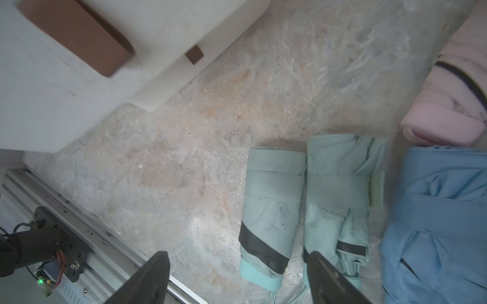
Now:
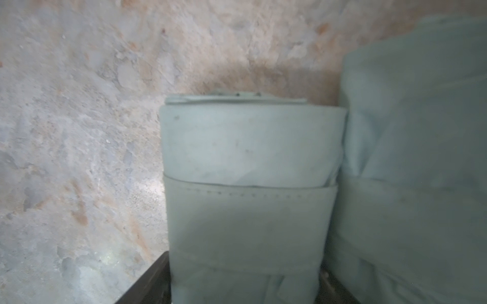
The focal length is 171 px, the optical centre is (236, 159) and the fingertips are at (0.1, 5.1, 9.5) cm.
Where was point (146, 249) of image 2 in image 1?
[227, 210]
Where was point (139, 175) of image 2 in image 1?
[231, 175]
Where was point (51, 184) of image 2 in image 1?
[193, 177]
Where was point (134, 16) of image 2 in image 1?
[240, 121]
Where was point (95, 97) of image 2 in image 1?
[220, 145]
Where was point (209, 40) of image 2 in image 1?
[265, 130]
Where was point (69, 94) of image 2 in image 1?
[211, 144]
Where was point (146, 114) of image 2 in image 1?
[238, 152]
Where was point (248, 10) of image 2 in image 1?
[279, 122]
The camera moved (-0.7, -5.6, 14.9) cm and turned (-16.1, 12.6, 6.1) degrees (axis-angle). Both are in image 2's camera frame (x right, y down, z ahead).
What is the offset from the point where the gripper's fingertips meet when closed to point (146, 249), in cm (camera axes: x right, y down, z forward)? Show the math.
In image 1: (227, 210)
Lens distortion: small
Without the rotation = (227, 210) rotated by (16.1, -12.6, -6.1) degrees = (192, 164)
Parallax in y = 164 - 249 = -85 px
Pixels from centre = 164 - 159 = 5 px
Depth = (focal length * move down - pixels from centre * move ahead) / parallax = (171 * (-5.6) - 5 * 14.9) / (-85) = (-957.6 - 74.5) / (-85) = -1032.1 / (-85) = 12.1 cm
Right of the camera ≈ -6.4 cm
Down from the camera ≈ 5.9 cm
From the fingertips = (right, down, depth) - fingertips = (-6.4, 5.9, 12.1) - (0.1, 5.1, 9.5) = (-6.5, 0.8, 2.6) cm
Between the fingers? no
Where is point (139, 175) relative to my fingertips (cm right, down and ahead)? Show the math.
In image 1: (231, 175)
Lens distortion: small
Without the rotation = (231, 175) rotated by (16.1, -12.6, -6.1) degrees = (191, 129)
Parallax in x = 191 - 139 = 52 px
Pixels from centre = 191 - 236 = -45 px
Depth = (focal length * move right - pixels from centre * move ahead) / parallax = (171 * (-0.7) - (-45) * 14.9) / 52 = (-119.7 - (-670.5)) / 52 = 550.8 / 52 = 10.6 cm
Right of the camera = (x - centre x) * depth / focal length = (139 - 236) * 10.6 / 171 = -6.0 cm
Down from the camera = (y - centre y) * depth / focal length = (175 - 159) * 10.6 / 171 = 1.0 cm
From the fingertips = (right, down, depth) - fingertips = (-6.0, 1.0, 10.6) - (0.1, 5.1, 9.5) = (-6.1, -4.1, 1.1) cm
Between the fingers? no
